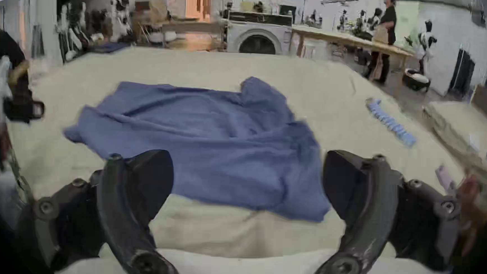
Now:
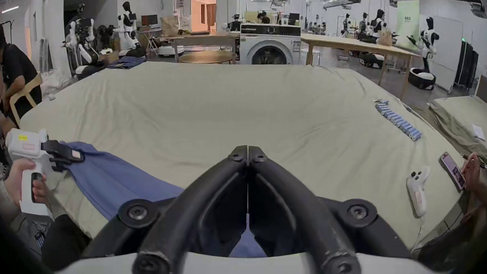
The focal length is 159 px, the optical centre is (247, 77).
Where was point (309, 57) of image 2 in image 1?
[300, 48]
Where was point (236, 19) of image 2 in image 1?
[229, 7]
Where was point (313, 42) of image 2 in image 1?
[305, 34]
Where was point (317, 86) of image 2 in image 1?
[302, 79]
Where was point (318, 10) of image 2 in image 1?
[316, 5]
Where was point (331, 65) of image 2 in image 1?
[322, 59]
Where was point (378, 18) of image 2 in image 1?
[375, 16]
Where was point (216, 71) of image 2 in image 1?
[196, 58]
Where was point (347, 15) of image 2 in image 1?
[345, 12]
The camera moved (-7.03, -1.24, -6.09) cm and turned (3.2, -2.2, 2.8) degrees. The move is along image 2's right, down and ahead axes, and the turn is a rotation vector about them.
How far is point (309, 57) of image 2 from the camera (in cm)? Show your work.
In image 1: (300, 48)
Lens distortion: small
Without the rotation = (300, 48) rotated by (-3.2, 2.2, -2.8) degrees = (305, 54)
Shift in x = 305 - 309 = -4 px, too small to triangulate
Depth by eye: about 150.6 cm
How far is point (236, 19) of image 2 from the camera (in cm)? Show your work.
In image 1: (229, 7)
Lens distortion: small
Without the rotation = (229, 7) rotated by (-3.2, 2.2, -2.8) degrees = (232, 18)
Shift in x = 232 - 236 = -4 px, too small to triangulate
Depth by eye: about 281.4 cm
